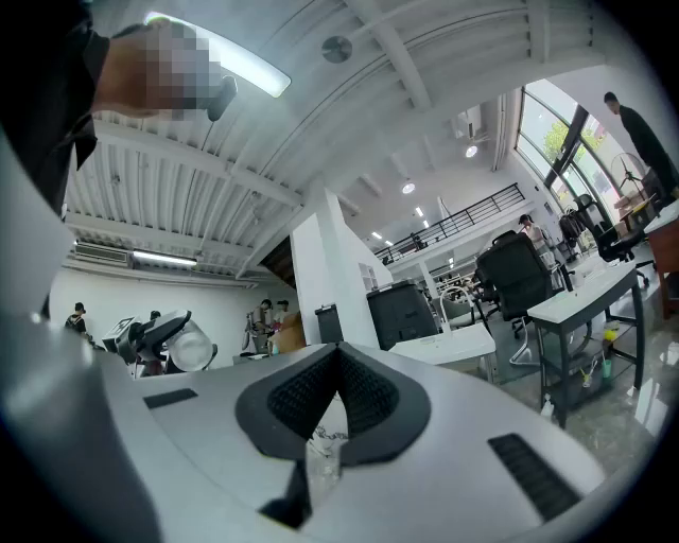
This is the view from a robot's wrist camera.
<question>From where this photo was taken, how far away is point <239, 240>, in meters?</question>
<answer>I'd estimate 2.666m.</answer>
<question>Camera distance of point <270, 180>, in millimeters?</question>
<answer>1727mm, roughly.</answer>
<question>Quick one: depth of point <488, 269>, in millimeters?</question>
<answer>Around 1010mm.</answer>
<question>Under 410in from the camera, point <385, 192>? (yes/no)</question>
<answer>yes</answer>
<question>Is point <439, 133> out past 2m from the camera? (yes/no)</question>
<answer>yes</answer>
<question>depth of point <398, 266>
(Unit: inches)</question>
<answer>About 254.2in from the camera.</answer>
